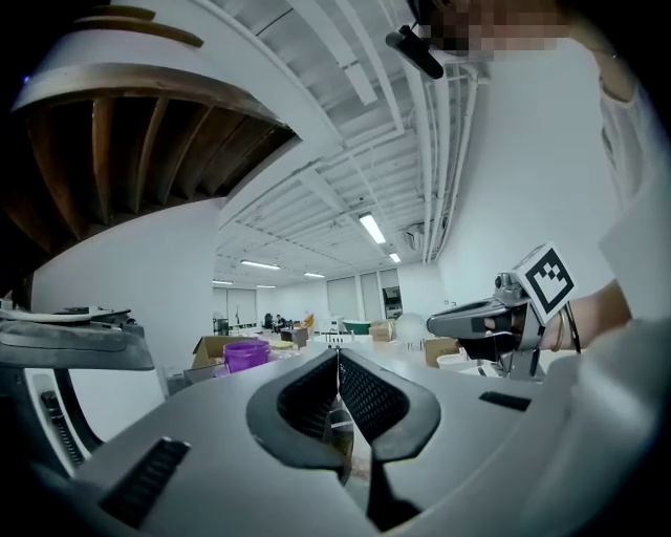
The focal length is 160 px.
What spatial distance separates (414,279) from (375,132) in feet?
16.56

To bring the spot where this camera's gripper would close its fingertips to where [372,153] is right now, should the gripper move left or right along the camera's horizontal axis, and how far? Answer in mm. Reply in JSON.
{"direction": "right", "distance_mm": 384}

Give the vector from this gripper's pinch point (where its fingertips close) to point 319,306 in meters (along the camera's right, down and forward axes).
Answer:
(-0.606, 1.347, 5.706)

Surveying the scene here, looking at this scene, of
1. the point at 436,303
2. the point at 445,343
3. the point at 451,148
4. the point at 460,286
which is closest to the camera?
the point at 451,148

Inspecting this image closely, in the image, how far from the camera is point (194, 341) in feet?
4.30

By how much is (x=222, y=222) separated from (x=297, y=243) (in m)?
1.89

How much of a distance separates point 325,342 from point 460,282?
3.23 meters

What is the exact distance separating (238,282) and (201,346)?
4.12 meters

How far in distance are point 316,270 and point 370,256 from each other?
1884mm

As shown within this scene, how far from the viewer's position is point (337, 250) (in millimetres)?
4308

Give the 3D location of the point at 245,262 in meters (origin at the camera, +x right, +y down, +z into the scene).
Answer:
(-2.296, -0.177, 3.747)

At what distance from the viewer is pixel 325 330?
6507 mm

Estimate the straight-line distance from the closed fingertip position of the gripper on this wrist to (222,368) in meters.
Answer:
0.87

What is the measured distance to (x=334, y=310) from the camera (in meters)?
6.10

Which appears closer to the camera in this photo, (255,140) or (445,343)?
(255,140)

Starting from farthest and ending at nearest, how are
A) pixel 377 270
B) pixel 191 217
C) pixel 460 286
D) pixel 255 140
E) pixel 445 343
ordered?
1. pixel 377 270
2. pixel 460 286
3. pixel 445 343
4. pixel 191 217
5. pixel 255 140

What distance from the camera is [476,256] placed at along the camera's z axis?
1.76 m

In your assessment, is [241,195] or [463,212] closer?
[241,195]

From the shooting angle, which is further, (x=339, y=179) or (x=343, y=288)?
(x=343, y=288)

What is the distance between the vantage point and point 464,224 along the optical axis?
6.396ft

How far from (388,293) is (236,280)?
527.7cm

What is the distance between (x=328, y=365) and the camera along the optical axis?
0.303ft

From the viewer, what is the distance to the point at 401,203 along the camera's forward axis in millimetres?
2451

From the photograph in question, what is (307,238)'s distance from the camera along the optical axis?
11.511 feet

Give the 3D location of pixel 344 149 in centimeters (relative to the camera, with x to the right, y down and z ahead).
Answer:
(7.9, -102.7, 115.7)

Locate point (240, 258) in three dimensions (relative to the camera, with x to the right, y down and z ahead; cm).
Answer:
(-256.5, -30.1, 391.2)

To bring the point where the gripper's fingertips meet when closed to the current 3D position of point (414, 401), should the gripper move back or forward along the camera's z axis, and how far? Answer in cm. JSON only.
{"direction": "back", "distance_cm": 6.2}
